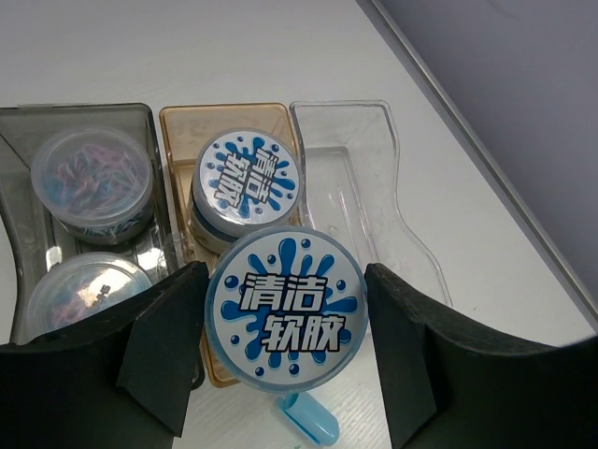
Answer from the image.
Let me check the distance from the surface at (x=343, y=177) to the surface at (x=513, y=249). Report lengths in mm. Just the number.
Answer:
195
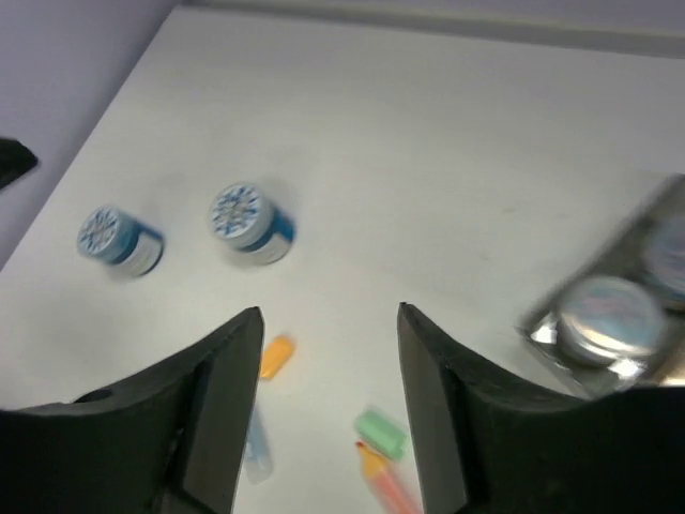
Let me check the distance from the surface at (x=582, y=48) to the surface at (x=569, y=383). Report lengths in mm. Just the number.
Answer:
334
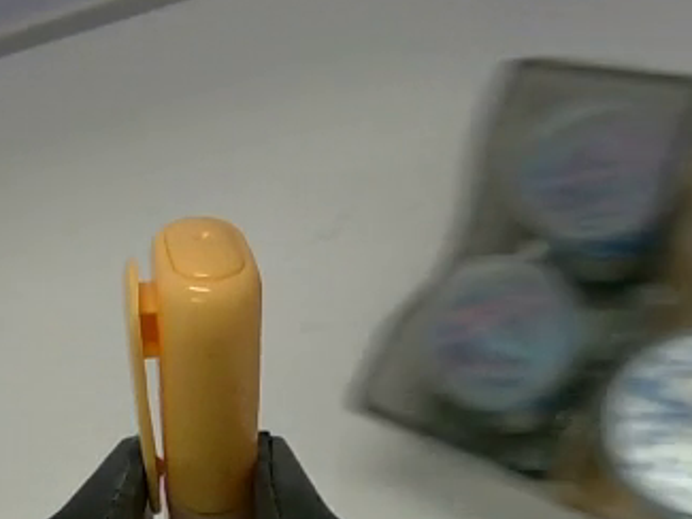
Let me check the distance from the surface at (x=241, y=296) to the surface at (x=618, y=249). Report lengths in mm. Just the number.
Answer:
246
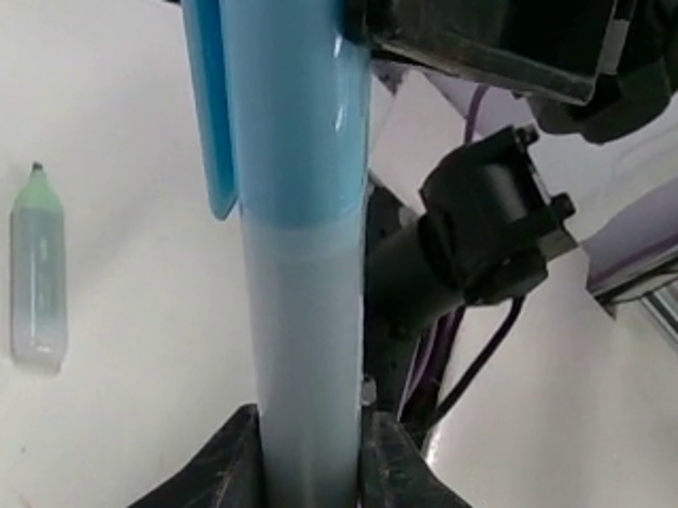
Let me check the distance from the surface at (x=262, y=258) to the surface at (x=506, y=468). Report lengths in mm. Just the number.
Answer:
515
